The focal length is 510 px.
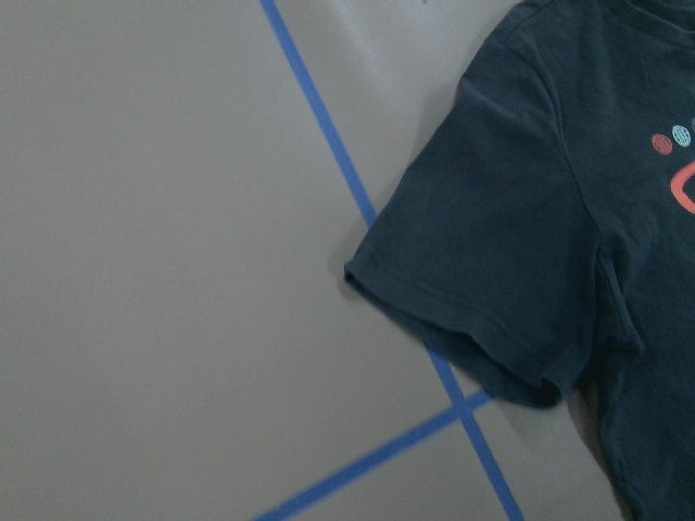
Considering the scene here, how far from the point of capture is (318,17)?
1.261ft

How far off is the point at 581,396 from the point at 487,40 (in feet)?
0.911

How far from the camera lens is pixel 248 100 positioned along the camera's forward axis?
1.183 ft

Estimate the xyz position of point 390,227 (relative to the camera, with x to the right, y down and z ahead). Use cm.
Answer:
(3.0, -2.5, 35.3)

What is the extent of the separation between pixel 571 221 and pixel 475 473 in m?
0.192

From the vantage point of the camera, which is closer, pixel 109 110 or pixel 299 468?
pixel 299 468

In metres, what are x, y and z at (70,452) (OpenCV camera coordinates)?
(-0.163, 0.111, 0.295)

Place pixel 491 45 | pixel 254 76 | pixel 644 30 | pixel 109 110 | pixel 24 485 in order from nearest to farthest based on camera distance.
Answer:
pixel 24 485 < pixel 109 110 < pixel 254 76 < pixel 491 45 < pixel 644 30

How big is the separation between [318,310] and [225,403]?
8.3 cm

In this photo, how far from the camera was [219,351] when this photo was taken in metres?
0.321

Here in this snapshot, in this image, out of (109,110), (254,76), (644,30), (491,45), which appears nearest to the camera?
(109,110)

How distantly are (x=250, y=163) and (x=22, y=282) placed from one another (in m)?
0.161

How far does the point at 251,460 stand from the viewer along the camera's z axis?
311 mm

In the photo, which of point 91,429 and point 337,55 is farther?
point 337,55

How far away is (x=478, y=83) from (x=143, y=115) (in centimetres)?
24.7

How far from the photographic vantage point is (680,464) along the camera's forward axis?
0.352m

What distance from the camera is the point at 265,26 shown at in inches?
14.77

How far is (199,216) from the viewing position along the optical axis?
13.29 inches

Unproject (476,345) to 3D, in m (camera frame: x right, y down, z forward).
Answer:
(0.088, 0.056, 0.346)

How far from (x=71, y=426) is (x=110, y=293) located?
8.1 cm

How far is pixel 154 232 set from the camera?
1.084ft

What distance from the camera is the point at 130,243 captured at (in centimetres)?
32.6

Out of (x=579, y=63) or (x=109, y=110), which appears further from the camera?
(x=579, y=63)
